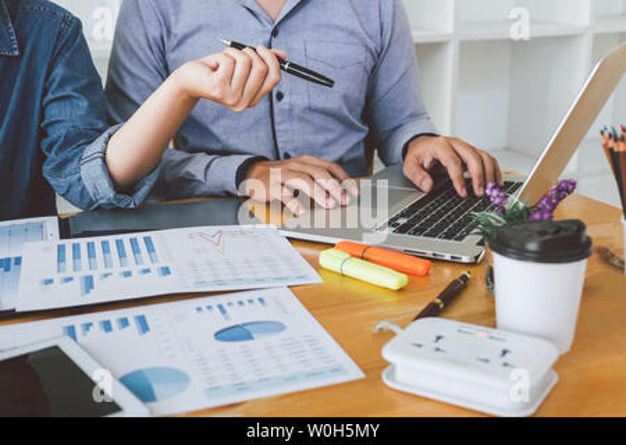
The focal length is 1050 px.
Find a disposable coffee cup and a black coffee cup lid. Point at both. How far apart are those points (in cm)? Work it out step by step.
Disposable coffee cup: pixel (540, 278), depth ≈ 91.4 cm
Black coffee cup lid: pixel (543, 241), depth ≈ 90.4 cm
Difference in the image plane ≈ 3.3 cm
Depth difference = 91.4 - 90.4 = 1.0 cm
Distance = sqrt(difference in the image plane^2 + depth difference^2) = sqrt(3.3^2 + 1.0^2) = 3.4 cm
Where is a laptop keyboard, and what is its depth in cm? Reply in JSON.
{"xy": [444, 213], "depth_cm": 125.0}
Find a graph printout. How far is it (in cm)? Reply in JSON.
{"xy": [159, 264], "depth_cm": 110.0}
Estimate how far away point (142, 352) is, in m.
0.933
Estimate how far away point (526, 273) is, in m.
0.917
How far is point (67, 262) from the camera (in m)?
1.104
